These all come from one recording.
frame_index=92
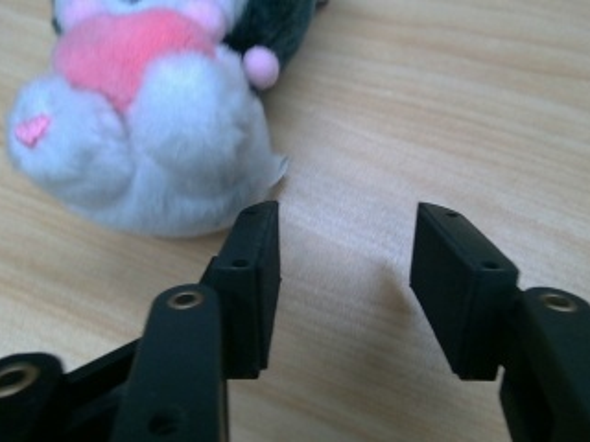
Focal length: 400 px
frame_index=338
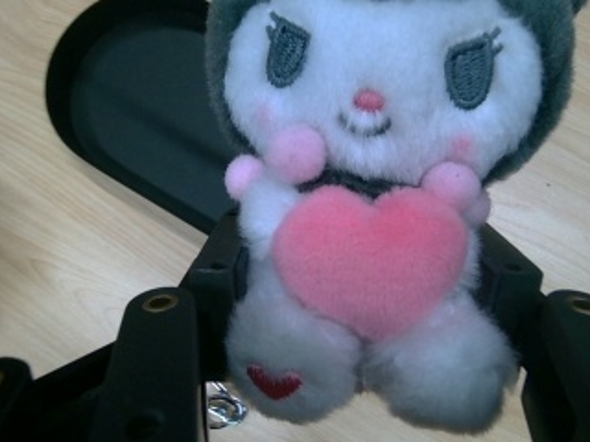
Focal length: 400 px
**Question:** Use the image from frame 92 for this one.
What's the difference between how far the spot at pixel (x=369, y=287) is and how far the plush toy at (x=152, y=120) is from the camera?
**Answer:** It's 3.9 centimetres farther away.

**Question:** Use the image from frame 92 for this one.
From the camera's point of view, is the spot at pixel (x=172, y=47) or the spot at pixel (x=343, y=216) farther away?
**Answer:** That would be the spot at pixel (x=343, y=216).

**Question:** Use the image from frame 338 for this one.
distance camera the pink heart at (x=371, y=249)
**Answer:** Its depth is about 7.1 centimetres.

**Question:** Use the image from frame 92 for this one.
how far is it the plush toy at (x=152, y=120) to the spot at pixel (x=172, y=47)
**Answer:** Straight line: 1.8 centimetres.

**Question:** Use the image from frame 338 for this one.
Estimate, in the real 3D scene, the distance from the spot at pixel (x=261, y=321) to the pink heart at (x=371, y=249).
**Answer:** Approximately 2.5 centimetres.

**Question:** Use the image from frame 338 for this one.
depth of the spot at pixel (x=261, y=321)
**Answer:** The camera is 7.6 centimetres from the spot at pixel (x=261, y=321).

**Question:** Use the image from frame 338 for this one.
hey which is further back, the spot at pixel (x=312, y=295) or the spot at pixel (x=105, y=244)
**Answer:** It's the spot at pixel (x=105, y=244).

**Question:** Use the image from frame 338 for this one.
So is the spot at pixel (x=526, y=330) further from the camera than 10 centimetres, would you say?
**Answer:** No

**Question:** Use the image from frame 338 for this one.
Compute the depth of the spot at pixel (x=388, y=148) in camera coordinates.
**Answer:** Depth: 7.4 centimetres.

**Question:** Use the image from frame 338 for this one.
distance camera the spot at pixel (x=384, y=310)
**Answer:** I'd say 7.1 centimetres.

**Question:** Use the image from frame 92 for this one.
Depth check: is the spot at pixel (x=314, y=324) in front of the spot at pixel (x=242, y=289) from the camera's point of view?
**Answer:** No

